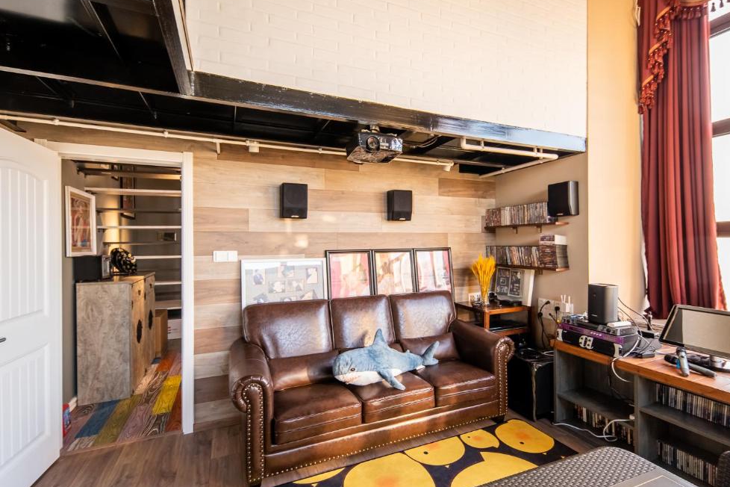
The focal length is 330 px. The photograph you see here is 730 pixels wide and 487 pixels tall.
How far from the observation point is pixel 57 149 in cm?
243

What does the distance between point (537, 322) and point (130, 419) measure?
12.5 ft

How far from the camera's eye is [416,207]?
3.53m

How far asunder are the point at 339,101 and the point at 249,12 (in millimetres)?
725

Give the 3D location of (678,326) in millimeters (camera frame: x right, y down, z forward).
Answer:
(2111, 556, 2218)

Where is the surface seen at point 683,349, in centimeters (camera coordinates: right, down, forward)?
(202, 67, 209)

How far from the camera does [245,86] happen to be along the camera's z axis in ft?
6.61

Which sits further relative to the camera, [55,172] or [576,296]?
[576,296]

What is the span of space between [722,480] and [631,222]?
2.36 metres

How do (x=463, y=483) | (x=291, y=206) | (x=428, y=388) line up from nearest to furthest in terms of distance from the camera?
(x=463, y=483) < (x=428, y=388) < (x=291, y=206)

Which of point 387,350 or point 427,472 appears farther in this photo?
point 387,350

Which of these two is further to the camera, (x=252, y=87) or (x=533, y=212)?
(x=533, y=212)

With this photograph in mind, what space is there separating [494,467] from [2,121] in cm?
400

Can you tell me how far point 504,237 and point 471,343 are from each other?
4.68 feet

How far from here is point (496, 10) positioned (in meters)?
2.72

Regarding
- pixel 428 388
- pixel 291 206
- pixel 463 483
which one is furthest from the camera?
pixel 291 206

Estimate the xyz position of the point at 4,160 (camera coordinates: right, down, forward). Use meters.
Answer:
(-2.03, -0.46, 1.92)

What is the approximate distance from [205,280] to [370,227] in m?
1.54

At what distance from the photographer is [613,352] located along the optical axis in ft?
7.47

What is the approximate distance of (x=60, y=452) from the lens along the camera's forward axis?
7.90 ft

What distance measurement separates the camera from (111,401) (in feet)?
10.5

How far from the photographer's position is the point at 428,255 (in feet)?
11.5

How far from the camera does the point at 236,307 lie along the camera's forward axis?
284 cm
